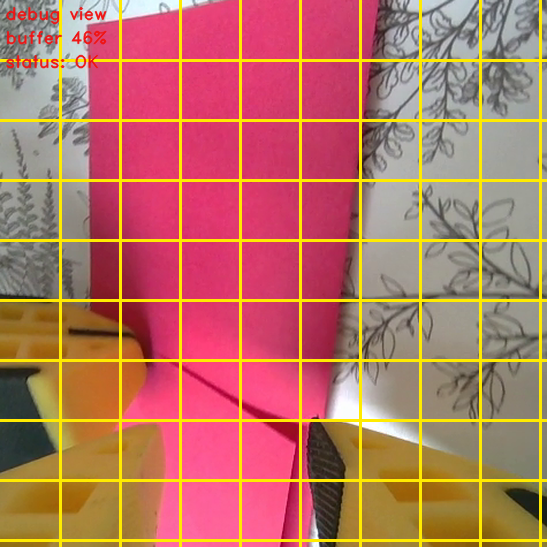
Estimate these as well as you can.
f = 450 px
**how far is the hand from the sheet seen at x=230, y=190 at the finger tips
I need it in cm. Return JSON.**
{"estimate_cm": 6.0}

